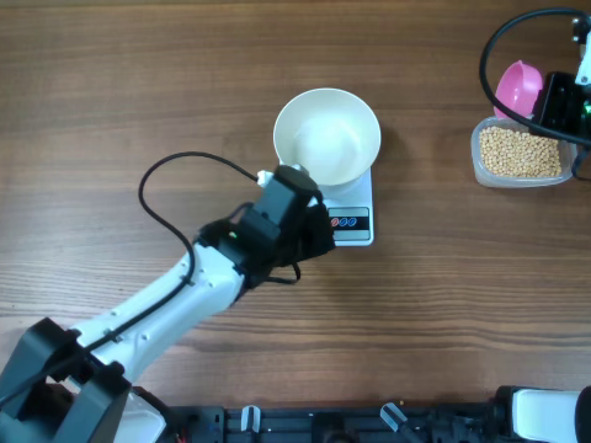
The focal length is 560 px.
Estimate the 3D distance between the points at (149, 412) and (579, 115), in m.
0.562
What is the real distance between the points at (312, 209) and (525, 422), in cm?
36.0
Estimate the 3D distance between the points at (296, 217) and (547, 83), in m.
0.301
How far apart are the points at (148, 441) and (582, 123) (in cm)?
58.2
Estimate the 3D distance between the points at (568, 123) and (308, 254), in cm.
34.8
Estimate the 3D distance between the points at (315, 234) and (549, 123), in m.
0.311
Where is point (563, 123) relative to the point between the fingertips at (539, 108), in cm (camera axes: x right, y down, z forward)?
-1.7, 3.4, -9.6
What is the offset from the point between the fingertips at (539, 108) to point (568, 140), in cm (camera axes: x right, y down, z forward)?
-0.9, 5.1, -9.1
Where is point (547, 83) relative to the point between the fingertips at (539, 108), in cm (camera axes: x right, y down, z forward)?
-3.5, -0.7, -9.9
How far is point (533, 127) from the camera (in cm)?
58.6
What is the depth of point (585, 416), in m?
0.473
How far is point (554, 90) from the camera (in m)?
0.568
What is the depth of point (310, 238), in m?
0.737
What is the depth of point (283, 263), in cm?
77.1
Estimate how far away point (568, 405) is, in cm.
54.8
